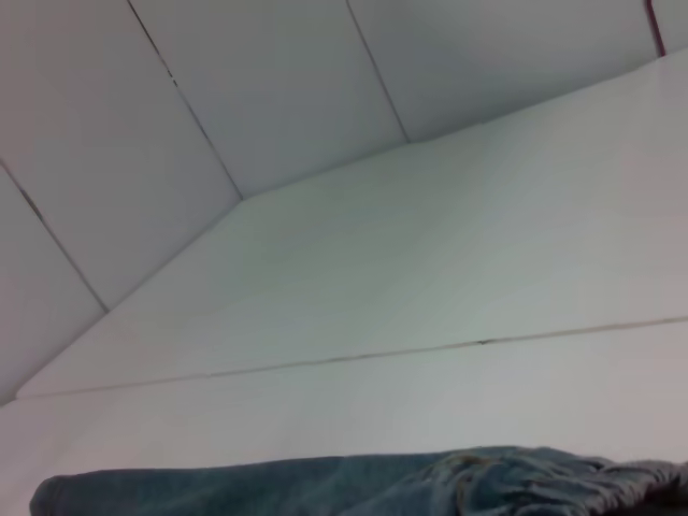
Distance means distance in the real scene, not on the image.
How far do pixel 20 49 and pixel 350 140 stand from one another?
20.10 inches

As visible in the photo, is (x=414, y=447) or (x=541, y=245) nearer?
(x=414, y=447)

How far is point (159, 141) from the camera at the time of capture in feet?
3.678

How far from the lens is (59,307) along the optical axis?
0.956 m

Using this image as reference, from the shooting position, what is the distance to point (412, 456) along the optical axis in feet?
1.290

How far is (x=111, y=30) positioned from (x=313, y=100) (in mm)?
343

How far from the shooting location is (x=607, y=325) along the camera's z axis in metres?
0.430

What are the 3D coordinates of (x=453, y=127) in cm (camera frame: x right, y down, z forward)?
(16.1, -20.8, 102.7)

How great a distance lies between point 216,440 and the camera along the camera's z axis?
0.531 m

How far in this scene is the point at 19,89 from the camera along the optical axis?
0.938m

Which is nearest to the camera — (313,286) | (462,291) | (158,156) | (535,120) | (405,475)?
(405,475)

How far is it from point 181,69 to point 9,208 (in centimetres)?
39.0

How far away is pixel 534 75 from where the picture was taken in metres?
0.940

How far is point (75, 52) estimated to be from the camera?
3.323ft

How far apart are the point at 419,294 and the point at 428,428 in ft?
0.625

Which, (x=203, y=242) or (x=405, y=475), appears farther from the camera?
(x=203, y=242)

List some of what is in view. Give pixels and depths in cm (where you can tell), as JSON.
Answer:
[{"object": "crumpled waist", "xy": [559, 473]}, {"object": "panelled wall", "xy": [269, 86], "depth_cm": 110.3}, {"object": "bench", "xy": [376, 409], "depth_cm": 46.5}, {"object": "shorts", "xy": [355, 484], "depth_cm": 39.1}]

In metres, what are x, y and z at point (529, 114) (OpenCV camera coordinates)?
(0.253, -0.206, 0.930)
